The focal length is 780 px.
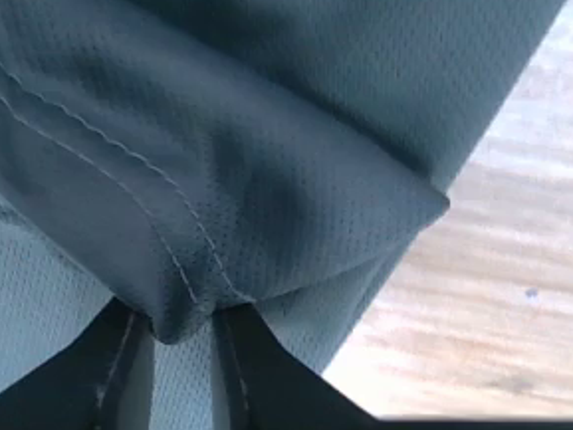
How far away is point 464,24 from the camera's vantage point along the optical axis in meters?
0.121

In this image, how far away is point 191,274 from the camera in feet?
0.440

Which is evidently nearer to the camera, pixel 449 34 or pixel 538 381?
pixel 449 34

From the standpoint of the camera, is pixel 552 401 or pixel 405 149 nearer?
pixel 405 149

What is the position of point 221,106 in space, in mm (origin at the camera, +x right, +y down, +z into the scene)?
(-11, -17, 123)

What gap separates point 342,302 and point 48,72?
0.068 metres

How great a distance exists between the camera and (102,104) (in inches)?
4.81

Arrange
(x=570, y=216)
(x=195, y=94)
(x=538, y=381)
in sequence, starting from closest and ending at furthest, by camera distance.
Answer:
(x=195, y=94)
(x=570, y=216)
(x=538, y=381)

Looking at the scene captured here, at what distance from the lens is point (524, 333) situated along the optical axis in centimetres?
16.0

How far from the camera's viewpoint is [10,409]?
0.265 ft

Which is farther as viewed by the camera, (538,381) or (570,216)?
(538,381)

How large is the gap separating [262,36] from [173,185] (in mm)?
28

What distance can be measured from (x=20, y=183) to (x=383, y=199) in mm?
60

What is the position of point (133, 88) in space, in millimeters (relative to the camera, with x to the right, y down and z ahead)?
(-24, -20, 121)

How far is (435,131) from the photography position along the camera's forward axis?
0.131 m

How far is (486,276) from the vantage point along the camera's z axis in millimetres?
152

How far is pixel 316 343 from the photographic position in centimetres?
15.4

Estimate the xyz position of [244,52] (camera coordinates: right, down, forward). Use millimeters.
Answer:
(-7, -26, 124)

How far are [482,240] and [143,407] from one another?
0.226ft

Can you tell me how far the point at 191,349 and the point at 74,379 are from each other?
0.201 feet

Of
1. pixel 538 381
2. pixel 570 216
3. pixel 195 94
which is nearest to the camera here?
pixel 195 94

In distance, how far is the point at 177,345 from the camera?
0.499 feet
